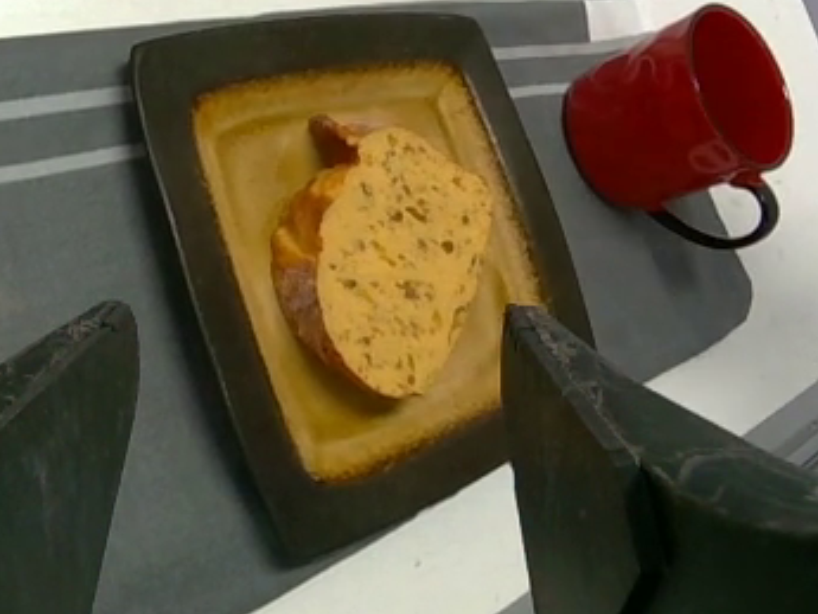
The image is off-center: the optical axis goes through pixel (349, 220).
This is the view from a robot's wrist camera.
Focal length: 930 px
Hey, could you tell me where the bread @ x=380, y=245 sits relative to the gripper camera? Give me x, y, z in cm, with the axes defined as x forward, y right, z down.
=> (36.6, 1.2, 1.0)
